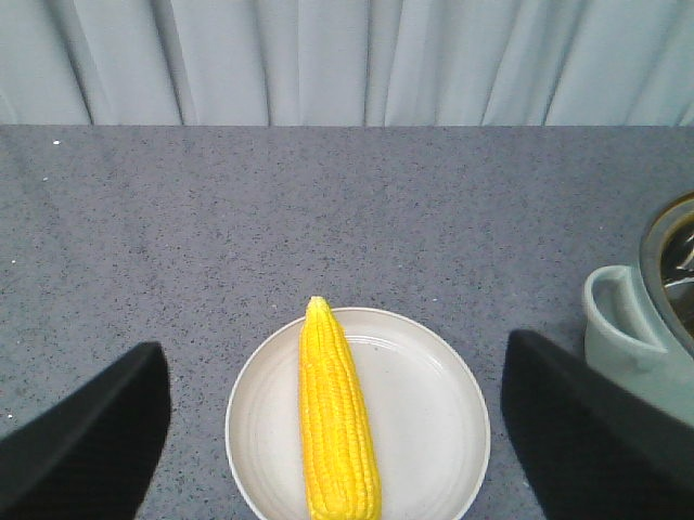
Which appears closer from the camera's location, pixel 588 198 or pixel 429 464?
pixel 429 464

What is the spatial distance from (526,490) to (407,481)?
0.281ft

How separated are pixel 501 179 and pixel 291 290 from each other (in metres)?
0.295

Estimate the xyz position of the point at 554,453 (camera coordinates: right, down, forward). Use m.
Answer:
(0.040, 0.039, 0.099)

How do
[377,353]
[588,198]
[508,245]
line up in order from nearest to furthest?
[377,353] < [508,245] < [588,198]

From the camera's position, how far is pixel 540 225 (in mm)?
587

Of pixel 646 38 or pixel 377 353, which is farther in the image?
pixel 646 38

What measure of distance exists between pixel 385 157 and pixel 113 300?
1.168ft

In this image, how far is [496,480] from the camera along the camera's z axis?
39.6 cm

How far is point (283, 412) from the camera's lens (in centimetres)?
42.9

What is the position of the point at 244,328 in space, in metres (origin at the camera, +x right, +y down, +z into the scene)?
(-0.083, 0.084, 0.494)

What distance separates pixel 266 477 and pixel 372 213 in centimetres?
30.5

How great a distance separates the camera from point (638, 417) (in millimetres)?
82

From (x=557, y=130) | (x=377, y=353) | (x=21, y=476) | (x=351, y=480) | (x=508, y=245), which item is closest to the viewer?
(x=21, y=476)

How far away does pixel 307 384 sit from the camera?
0.402 m

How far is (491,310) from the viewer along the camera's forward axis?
1.659ft

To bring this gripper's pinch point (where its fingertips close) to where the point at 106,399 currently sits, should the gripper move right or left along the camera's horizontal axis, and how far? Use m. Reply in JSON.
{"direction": "left", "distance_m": 0.039}

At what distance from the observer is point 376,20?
64.2 centimetres

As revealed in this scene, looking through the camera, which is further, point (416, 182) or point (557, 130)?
point (557, 130)

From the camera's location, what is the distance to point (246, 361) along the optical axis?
0.470m

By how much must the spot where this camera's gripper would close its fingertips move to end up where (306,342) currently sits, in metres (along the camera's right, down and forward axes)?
(-0.023, 0.054, 0.307)

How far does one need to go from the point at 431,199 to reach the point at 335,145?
15.3 cm

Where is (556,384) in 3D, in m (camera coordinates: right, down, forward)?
(0.039, 0.026, 0.097)

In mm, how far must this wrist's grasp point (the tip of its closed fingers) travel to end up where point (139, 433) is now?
42

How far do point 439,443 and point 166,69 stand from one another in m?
0.539

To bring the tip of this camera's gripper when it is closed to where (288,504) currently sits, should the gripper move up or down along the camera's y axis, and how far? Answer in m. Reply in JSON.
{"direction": "down", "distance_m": 0.157}

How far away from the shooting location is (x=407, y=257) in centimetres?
55.6
